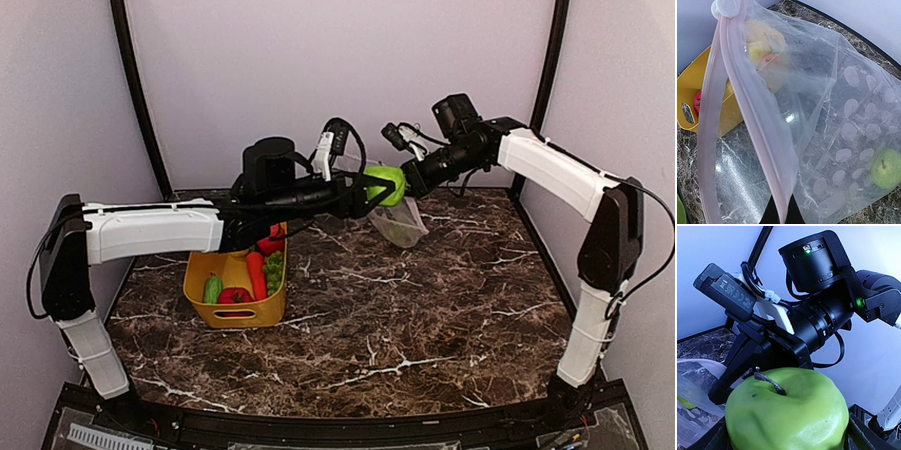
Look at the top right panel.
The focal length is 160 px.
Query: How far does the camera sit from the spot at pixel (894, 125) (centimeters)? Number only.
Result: 30.3
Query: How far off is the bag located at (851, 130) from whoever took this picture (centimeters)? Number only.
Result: 31.3
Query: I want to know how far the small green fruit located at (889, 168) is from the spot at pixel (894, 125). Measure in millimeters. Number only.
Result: 97
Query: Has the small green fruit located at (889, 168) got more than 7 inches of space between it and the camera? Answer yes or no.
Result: Yes
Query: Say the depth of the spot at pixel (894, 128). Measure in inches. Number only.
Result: 11.9
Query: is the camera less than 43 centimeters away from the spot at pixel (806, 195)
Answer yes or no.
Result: Yes
